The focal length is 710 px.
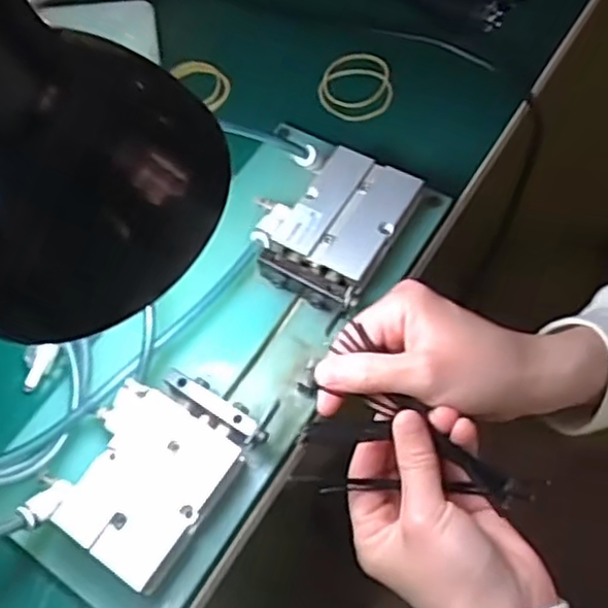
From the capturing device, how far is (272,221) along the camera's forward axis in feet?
1.29

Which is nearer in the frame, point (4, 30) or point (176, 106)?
point (4, 30)

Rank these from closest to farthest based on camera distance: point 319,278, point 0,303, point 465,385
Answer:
point 0,303, point 465,385, point 319,278

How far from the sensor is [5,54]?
192 millimetres

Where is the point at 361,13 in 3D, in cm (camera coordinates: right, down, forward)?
(4.0, -20.6, 49.8)

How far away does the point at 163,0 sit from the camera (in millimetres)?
514

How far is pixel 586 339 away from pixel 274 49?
294 millimetres

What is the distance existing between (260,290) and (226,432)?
0.09m

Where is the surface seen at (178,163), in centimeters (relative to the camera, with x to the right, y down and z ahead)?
(-4.3, -4.9, 24.2)

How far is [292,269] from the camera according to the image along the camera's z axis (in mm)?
376

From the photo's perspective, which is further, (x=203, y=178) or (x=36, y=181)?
(x=203, y=178)

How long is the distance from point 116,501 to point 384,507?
130mm

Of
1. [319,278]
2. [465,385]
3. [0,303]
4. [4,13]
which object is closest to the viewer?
[4,13]

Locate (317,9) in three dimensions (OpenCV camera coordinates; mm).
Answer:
(10, -214, 507)

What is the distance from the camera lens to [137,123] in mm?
232

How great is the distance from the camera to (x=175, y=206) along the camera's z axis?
24.4 centimetres

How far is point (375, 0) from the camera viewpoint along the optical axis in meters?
0.50

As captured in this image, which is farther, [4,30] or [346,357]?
[346,357]

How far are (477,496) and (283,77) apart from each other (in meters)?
0.31

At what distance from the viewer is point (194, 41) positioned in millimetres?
504

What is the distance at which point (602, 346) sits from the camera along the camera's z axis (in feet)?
1.19

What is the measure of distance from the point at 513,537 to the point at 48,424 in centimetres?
22.9

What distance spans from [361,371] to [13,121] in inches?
7.85
